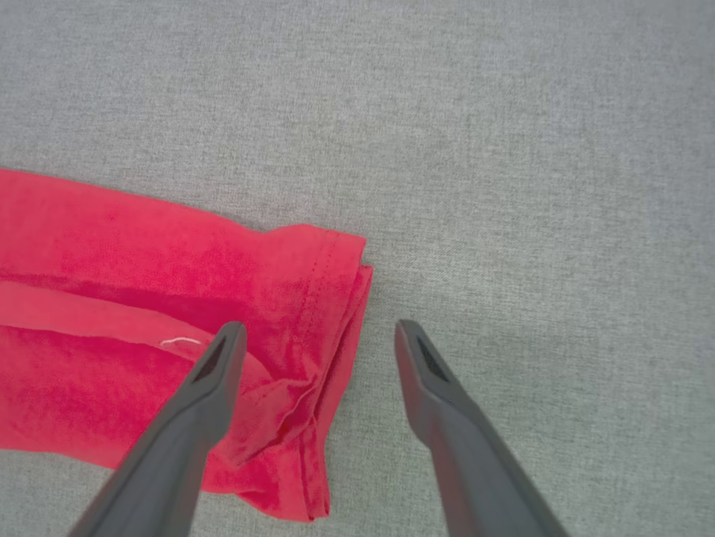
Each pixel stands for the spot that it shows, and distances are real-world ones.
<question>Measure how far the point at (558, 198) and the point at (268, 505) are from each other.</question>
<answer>185 millimetres</answer>
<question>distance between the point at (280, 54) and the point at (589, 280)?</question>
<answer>190 millimetres</answer>
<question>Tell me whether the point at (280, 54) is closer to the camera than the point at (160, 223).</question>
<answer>no</answer>
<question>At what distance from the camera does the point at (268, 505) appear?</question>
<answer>147 millimetres</answer>
